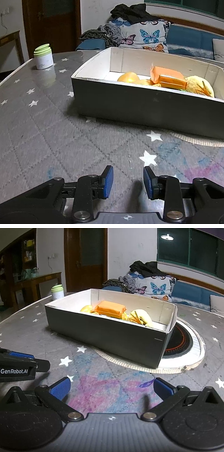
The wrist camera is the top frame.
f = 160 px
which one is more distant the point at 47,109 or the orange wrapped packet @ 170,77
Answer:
The point at 47,109 is deeper.
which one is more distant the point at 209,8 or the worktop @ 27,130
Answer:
The point at 209,8 is deeper.
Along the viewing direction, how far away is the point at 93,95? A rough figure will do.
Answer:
Approximately 22 centimeters.
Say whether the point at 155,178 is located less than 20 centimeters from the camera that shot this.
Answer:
Yes
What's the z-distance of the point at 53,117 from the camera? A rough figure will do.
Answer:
Close to 26 centimeters.
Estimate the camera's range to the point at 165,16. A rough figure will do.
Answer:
Looks like 180 centimeters.
